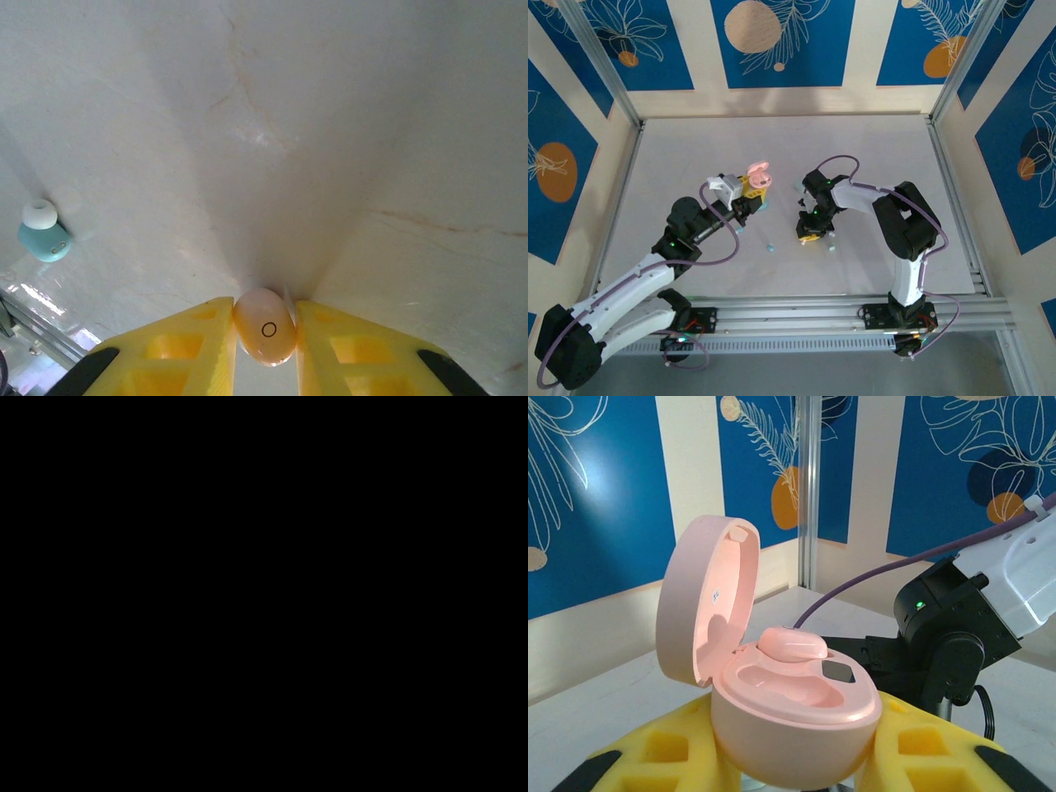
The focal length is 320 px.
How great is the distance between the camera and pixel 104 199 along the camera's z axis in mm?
110

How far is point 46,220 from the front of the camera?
0.13 m

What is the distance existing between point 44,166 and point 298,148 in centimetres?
10.2

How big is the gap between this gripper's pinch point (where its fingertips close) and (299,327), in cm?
1.6

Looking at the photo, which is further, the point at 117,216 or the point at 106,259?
the point at 106,259

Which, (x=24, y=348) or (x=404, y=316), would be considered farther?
(x=24, y=348)

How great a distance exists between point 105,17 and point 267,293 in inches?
3.01

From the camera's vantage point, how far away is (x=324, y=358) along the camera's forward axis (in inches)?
2.38

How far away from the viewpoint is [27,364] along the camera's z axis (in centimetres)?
36.1

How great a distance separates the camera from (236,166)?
2.90 inches

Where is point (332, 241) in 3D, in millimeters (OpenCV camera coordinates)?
(16, 10, 72)

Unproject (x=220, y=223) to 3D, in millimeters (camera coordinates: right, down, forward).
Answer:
(-11, 7, 87)

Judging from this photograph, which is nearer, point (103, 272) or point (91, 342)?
point (103, 272)

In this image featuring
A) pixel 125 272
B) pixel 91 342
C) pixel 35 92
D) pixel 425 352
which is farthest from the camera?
pixel 91 342

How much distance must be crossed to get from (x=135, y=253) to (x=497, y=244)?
109 millimetres

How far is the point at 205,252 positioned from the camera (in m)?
0.10

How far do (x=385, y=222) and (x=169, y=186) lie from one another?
5.6cm

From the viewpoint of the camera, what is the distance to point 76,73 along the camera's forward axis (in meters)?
0.08

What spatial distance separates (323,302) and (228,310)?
25 mm

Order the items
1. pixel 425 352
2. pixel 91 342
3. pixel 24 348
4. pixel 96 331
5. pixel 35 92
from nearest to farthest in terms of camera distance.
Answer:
pixel 425 352 → pixel 35 92 → pixel 96 331 → pixel 91 342 → pixel 24 348

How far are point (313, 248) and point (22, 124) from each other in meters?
0.11

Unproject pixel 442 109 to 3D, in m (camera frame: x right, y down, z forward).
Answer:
(0.027, -0.013, 0.048)

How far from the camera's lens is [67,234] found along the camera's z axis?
5.48 inches

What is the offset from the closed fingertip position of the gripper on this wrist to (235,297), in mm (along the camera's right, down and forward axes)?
(-10, -2, 9)

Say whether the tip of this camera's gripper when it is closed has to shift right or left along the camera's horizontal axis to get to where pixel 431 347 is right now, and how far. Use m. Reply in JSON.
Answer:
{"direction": "right", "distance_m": 0.033}

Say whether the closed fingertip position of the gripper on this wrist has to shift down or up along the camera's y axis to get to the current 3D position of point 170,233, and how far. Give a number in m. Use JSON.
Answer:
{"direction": "up", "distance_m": 0.023}

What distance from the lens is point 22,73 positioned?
9.4 cm
